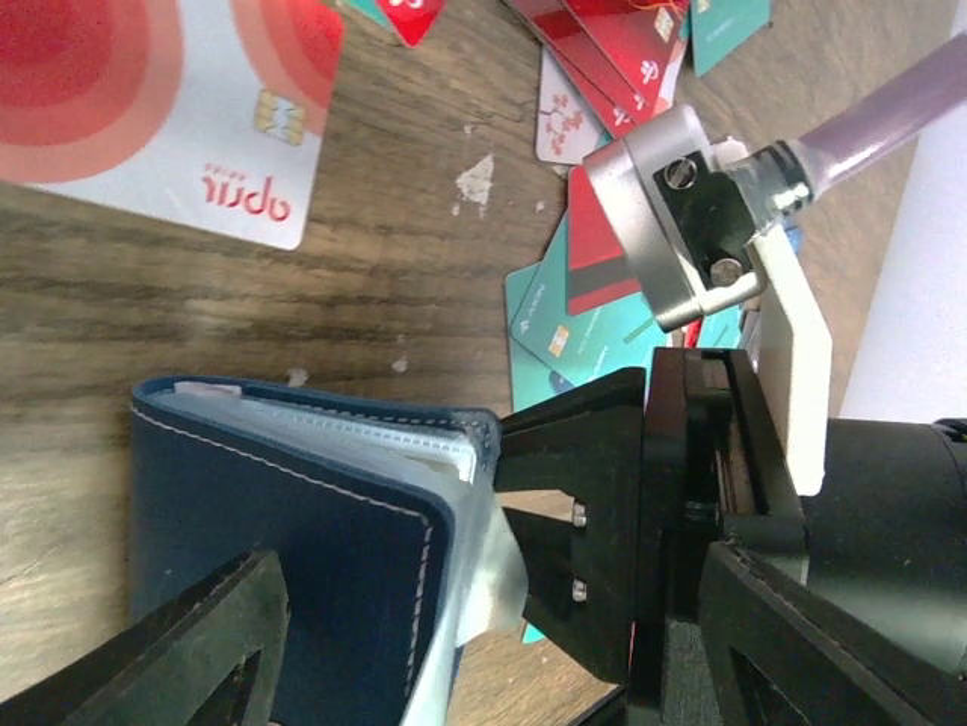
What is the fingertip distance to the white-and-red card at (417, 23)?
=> 13.2 centimetres
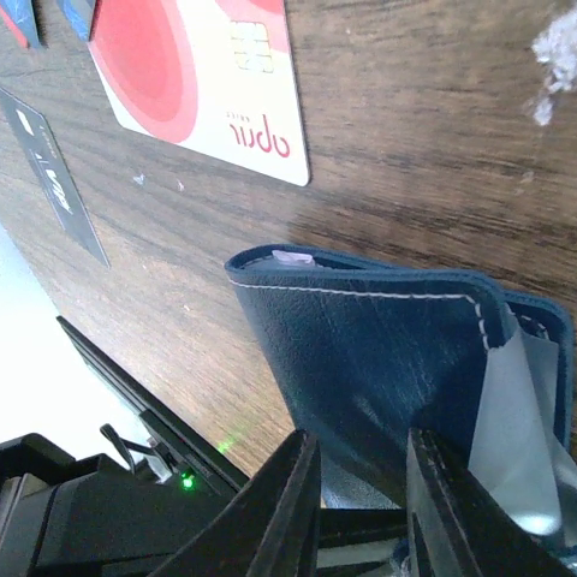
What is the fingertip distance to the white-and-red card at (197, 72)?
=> 9.2 centimetres
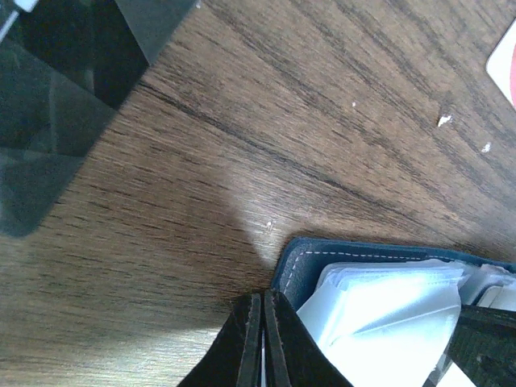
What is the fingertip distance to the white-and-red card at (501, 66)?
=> 10.3 centimetres
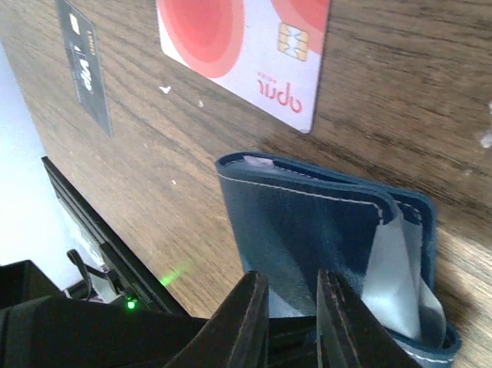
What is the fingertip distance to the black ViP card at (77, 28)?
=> 21.4 centimetres
